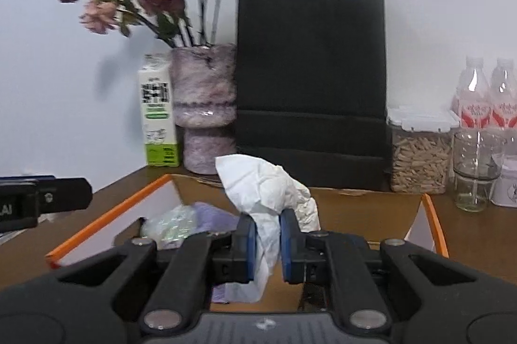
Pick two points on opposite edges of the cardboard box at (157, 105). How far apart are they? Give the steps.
Physical size ≈ 23.5 cm
Endpoints: (152, 54), (163, 166)
Size in pixels = √((163 - 152)² + (166 - 54)²) = 113 px
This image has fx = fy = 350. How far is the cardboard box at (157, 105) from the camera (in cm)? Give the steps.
Depth = focal length · physical size / size in pixels = 350 · 23.5 / 113 = 72.8 cm
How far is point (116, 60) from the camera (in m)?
0.827
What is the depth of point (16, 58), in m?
0.999
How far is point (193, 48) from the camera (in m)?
0.593
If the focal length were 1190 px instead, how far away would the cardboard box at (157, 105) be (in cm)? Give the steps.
Depth = focal length · physical size / size in pixels = 1190 · 23.5 / 113 = 247.5 cm
